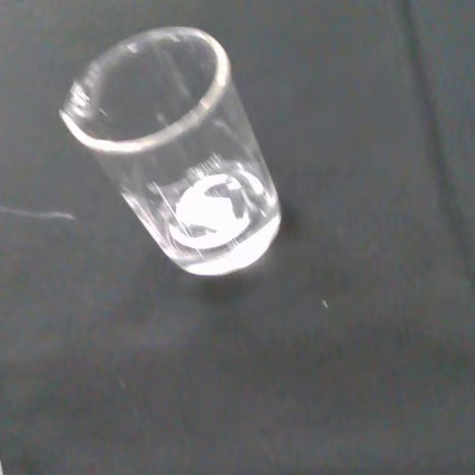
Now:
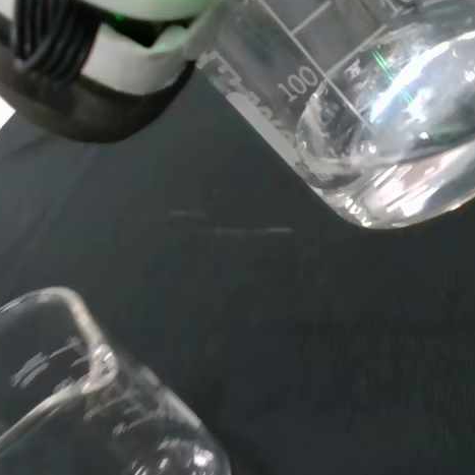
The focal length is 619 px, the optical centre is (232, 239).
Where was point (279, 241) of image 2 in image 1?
[61, 228]
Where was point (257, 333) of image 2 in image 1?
[35, 329]
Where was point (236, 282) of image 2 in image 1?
[18, 271]
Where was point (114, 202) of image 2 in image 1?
out of view
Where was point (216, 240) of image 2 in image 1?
out of view
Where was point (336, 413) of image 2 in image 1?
[98, 414]
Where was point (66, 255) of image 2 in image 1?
out of view
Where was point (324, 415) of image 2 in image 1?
[88, 415]
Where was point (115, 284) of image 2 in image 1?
out of view
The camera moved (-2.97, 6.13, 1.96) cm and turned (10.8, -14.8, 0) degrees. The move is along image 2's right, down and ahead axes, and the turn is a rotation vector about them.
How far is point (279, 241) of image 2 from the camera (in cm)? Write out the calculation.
Match in image 1: (61, 228)
Lens distortion: small
With the camera's turn undone = (61, 228) rotated by (-10.8, 14.8, 0) degrees = (224, 345)
Disparity in y = 345 - 241 = 104 px
Pixels from centre = 345 - 239 = 106 px
Depth = (focal length · move down - pixels from centre · move ahead) / disparity = (619 · 6.13 - 106 · 1.96) / 104 = (3794.47 - 207.76) / 104 = 3586.71 / 104 = 34.5 cm
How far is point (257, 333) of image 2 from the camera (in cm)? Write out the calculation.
Match in image 1: (35, 329)
Lens distortion: small
With the camera's turn undone = (35, 329) rotated by (-10.8, 14.8, 0) degrees = (197, 446)
Disparity in y = 446 - 333 = 113 px
Pixels from centre = 446 - 239 = 207 px
Depth = (focal length · move down - pixels from centre · move ahead) / disparity = (619 · 6.13 - 207 · 1.96) / 113 = (3794.47 - 405.72) / 113 = 3388.75 / 113 = 30.0 cm
